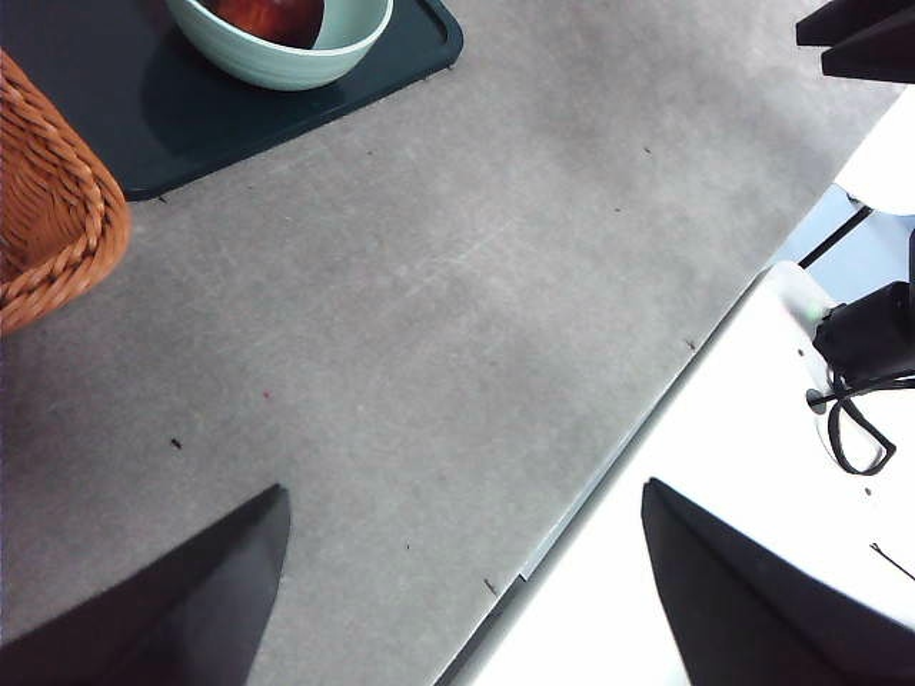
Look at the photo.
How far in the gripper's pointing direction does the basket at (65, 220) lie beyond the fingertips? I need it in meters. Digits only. 0.142
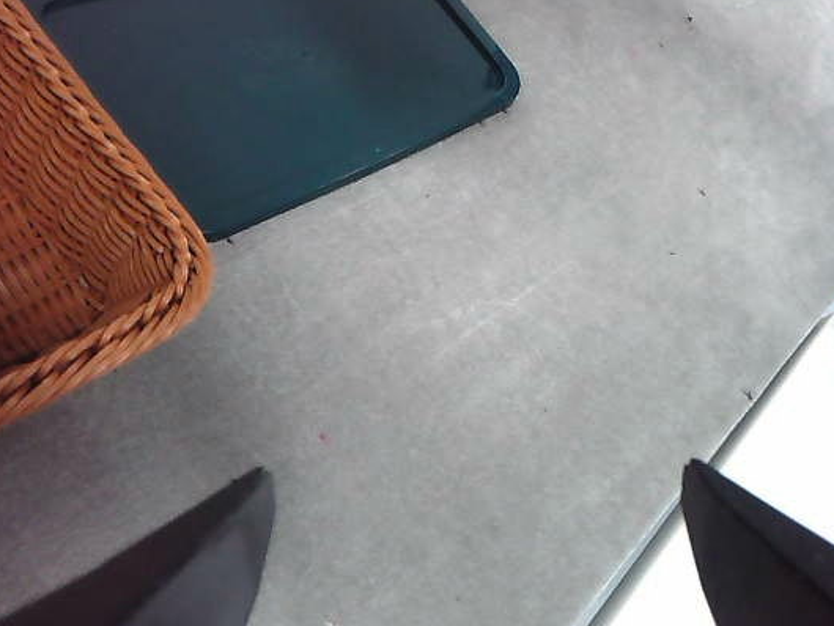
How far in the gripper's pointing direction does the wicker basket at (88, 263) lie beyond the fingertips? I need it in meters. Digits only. 0.192
